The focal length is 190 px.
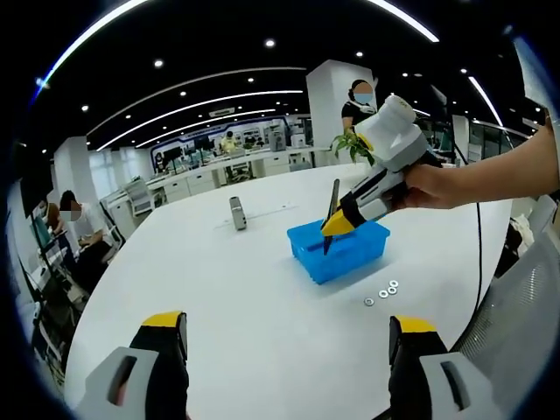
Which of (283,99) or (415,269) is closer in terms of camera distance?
(415,269)

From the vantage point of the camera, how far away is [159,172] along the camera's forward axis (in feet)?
13.524

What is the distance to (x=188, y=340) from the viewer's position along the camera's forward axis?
0.675 ft

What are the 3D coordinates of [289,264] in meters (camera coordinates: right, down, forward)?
(-0.001, 0.075, 0.352)

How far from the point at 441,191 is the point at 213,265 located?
426 millimetres

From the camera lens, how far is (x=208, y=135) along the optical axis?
4.586 metres

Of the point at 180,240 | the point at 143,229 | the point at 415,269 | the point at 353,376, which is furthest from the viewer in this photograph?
the point at 143,229

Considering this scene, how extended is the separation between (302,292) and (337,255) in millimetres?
82

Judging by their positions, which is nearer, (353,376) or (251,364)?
(353,376)

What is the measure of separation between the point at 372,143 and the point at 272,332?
0.269 m

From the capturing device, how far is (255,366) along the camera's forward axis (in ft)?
0.577

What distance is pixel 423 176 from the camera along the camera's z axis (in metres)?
0.163

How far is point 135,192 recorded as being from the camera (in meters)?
1.907

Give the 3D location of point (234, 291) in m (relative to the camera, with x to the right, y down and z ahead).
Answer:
(-0.098, 0.116, 0.298)

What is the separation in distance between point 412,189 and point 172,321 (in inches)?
10.38

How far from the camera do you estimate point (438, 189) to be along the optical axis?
0.521 ft

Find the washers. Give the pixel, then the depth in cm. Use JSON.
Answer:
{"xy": [383, 291], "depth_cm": 25.4}

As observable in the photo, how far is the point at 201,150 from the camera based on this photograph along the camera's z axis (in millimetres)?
4386
